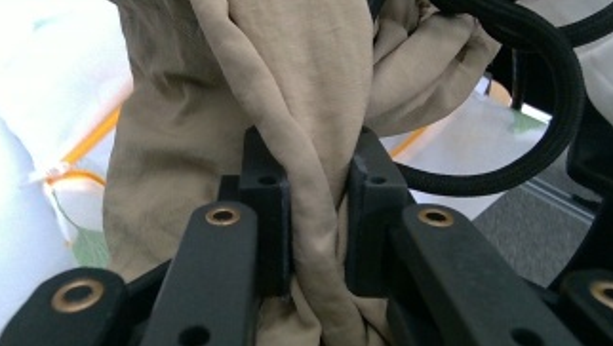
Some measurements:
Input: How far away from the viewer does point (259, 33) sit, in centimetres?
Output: 8.8
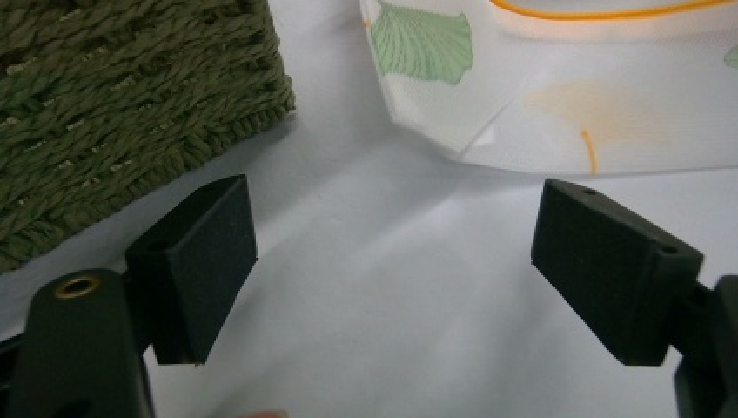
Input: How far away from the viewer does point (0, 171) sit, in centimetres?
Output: 9.0
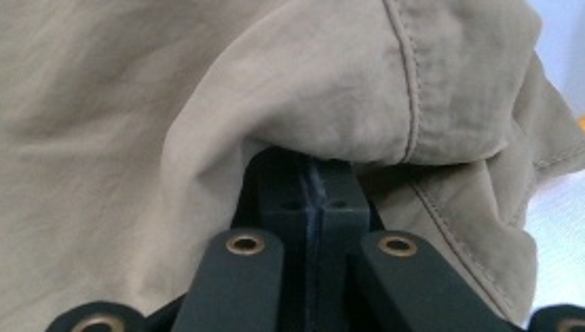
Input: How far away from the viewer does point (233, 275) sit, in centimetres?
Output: 6.7
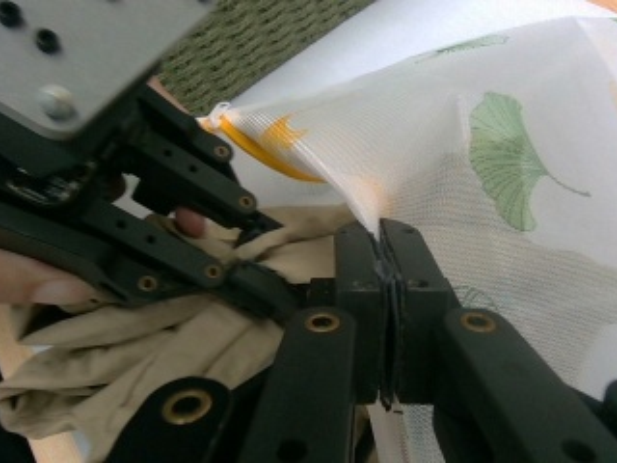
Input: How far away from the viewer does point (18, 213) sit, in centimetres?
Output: 12.0
